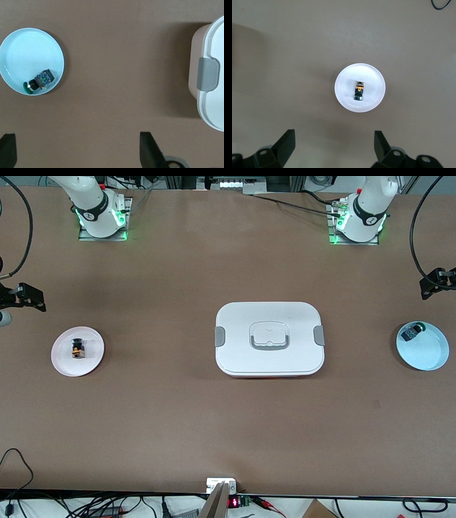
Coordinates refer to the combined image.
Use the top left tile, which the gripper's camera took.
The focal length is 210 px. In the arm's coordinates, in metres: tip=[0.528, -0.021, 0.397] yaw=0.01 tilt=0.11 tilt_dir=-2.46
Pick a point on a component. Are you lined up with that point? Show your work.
Component: at (39, 80)
Going straight down, the gripper lands at: (102, 55)
Error right in the image ≈ -0.168 m
Error up in the image ≈ -0.060 m
Image right, in the arm's axes = (cos(yaw), sin(yaw)) = (cos(0.01), sin(0.01)) = (1.000, 0.010)
Image up, in the arm's axes = (-sin(yaw), cos(yaw)) = (-0.010, 1.000)
Move = error right * image right + error up * image up = -0.168 * (1.000, 0.010) + (-0.060) * (-0.010, 1.000) = (-0.167, -0.062) m
Goal = tip + move = (0.528, -0.021) + (-0.167, -0.062) = (0.361, -0.083) m
Length of the move = sqrt((-0.167)^2 + (-0.062)^2) = 0.178 m
Lined up (within 0.02 m)? 0.178 >= 0.02, so no
